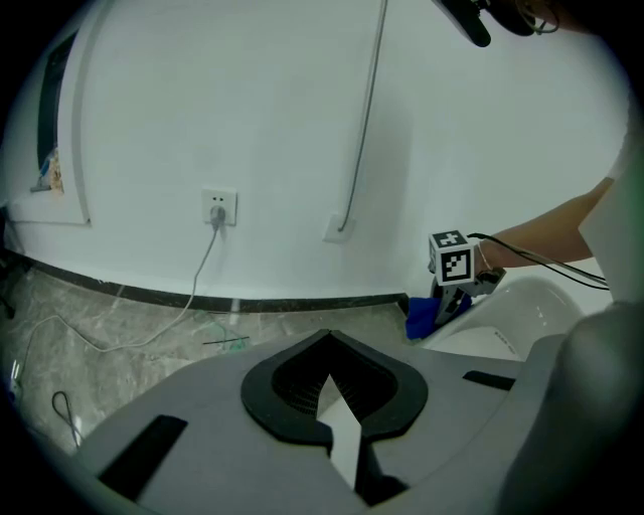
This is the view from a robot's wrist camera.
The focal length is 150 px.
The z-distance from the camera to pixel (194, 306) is 45.9 centimetres.
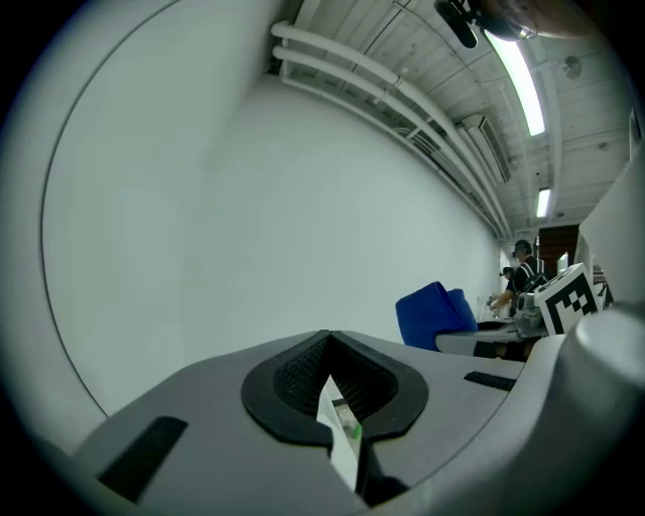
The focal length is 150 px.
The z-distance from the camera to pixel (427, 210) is 149.0 centimetres.
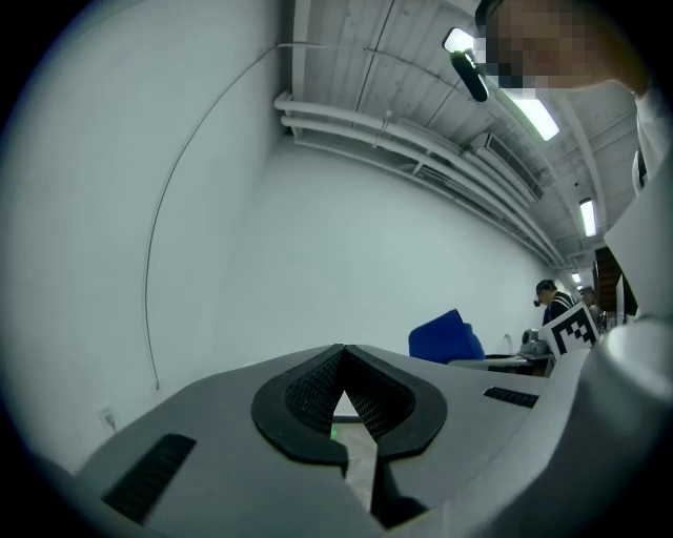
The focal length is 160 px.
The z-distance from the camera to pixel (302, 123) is 113.1 centimetres.
